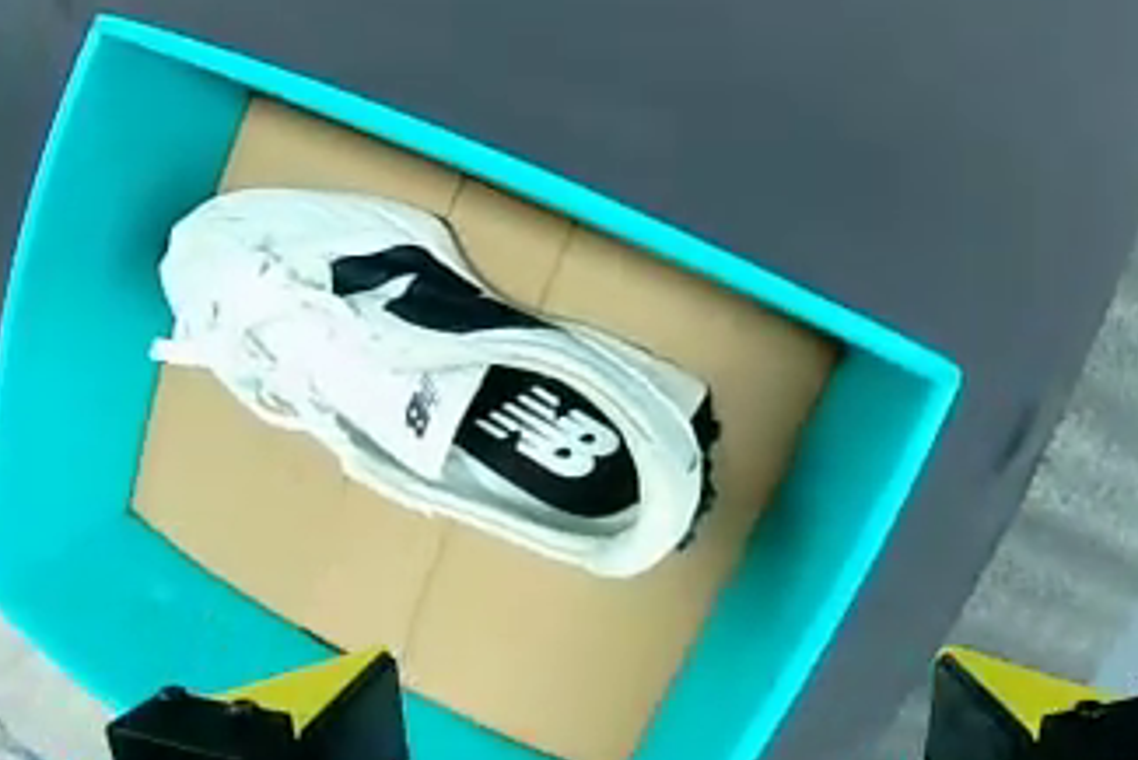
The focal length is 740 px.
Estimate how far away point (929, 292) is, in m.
0.360
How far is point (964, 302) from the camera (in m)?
0.360
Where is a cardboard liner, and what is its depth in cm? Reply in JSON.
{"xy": [379, 593], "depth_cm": 38.2}
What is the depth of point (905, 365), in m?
0.227
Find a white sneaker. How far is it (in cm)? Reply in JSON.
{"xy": [453, 383], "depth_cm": 27.1}
